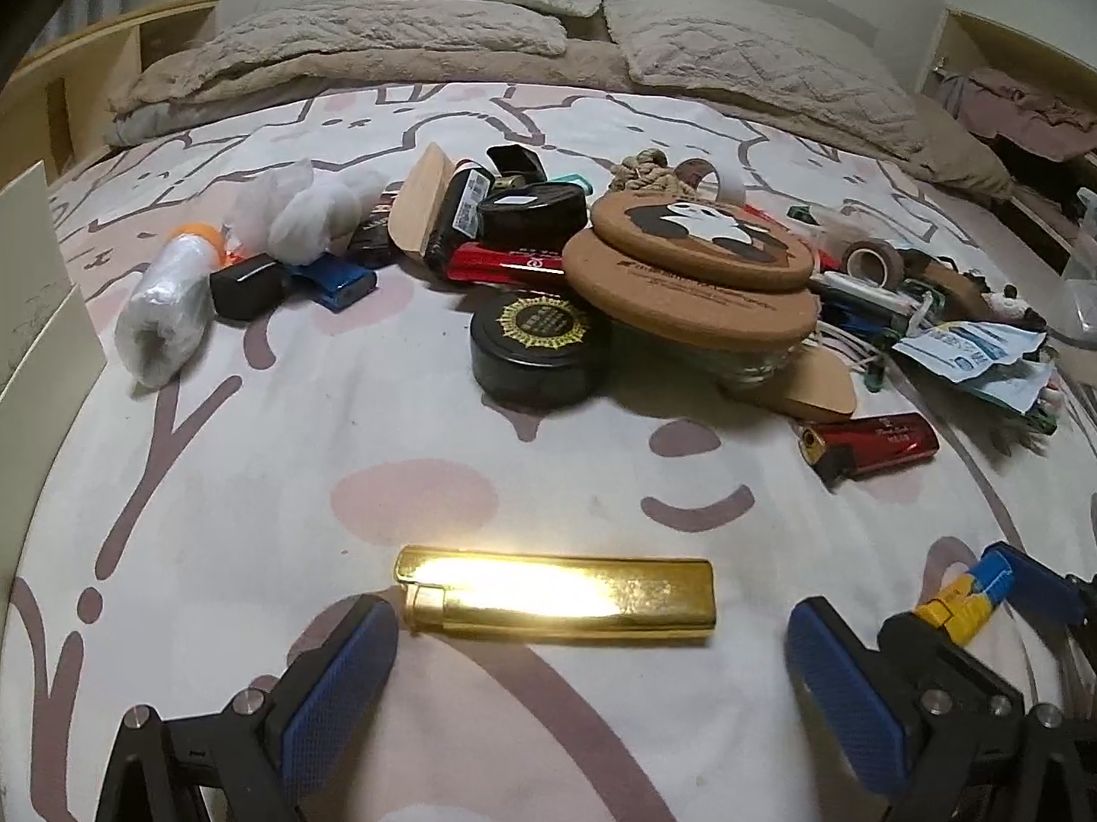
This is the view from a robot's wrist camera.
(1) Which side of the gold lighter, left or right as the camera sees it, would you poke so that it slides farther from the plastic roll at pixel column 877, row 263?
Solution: right
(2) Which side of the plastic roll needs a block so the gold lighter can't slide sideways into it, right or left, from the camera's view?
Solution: left
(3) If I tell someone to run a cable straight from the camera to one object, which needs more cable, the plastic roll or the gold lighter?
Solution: the plastic roll
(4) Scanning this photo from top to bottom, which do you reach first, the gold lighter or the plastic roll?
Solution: the plastic roll
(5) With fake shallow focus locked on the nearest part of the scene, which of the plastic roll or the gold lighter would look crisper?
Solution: the gold lighter
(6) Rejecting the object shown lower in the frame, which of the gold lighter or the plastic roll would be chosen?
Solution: the plastic roll
